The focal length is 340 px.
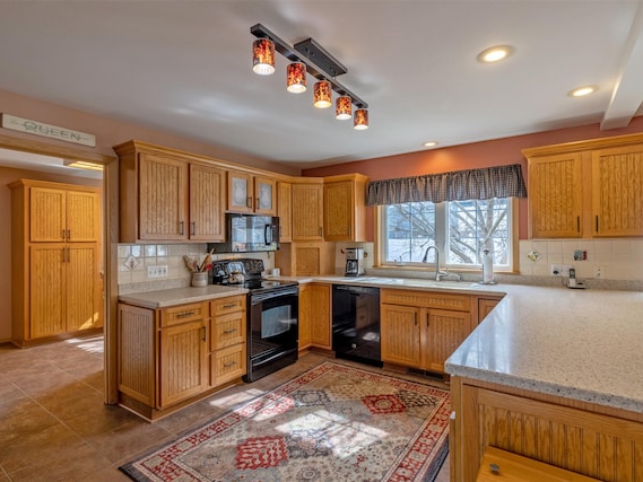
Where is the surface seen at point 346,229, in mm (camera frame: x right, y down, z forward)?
(300, -137, 4184)

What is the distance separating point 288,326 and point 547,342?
259cm

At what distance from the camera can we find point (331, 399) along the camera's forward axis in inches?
112

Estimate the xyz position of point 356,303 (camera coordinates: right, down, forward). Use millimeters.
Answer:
(379, 684, 3727)

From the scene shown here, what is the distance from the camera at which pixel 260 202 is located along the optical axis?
12.6 ft

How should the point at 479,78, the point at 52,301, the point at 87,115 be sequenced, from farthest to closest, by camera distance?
the point at 52,301, the point at 87,115, the point at 479,78

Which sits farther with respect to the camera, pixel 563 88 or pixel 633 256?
pixel 633 256

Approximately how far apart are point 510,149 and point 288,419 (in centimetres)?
325

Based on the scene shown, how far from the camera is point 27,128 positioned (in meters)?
2.31

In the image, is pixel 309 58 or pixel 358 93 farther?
pixel 358 93

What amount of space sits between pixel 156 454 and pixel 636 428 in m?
2.38

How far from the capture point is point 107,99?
95.3 inches

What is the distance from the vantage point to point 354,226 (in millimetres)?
4125

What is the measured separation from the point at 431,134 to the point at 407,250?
4.59 ft

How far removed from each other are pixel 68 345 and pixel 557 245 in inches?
225

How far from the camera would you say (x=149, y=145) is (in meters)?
2.72

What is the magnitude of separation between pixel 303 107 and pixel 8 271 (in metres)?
4.57

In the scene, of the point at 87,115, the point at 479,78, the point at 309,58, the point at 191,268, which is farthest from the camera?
the point at 191,268

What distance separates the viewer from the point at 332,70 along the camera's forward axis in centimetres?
201

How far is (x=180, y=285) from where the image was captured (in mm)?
3295

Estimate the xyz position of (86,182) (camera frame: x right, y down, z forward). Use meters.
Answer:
(-3.49, -0.87, 4.91)

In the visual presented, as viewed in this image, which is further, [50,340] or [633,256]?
[50,340]

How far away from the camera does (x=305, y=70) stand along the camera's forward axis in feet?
5.83
